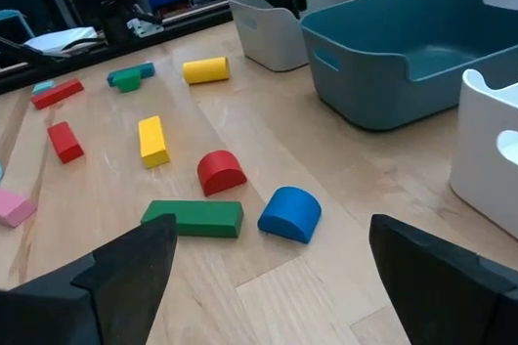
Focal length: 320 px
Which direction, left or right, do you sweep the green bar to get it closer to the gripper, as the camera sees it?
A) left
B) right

B

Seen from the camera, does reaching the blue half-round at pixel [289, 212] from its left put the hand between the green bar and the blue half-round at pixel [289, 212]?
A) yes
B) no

A

